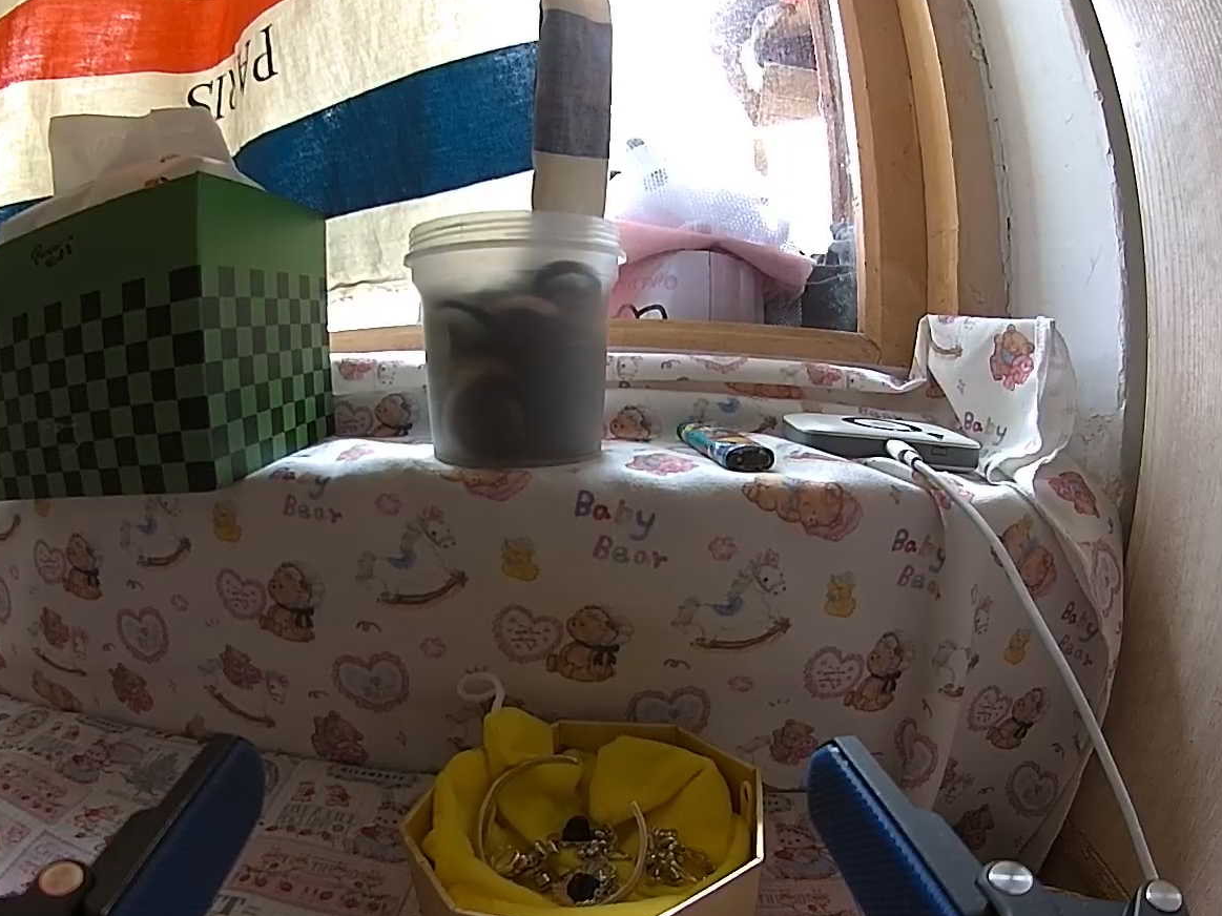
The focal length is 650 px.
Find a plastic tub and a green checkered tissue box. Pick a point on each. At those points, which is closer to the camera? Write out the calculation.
Plastic tub: pixel (510, 288), depth ≈ 23.8 cm
Green checkered tissue box: pixel (142, 339), depth ≈ 21.5 cm
Comparison: 21.5 < 23.8
Closer to the camera: green checkered tissue box
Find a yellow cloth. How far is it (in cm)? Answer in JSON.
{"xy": [679, 790], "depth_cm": 22.3}
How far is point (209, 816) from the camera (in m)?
0.082
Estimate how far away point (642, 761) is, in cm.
23.7
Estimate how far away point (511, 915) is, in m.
0.175
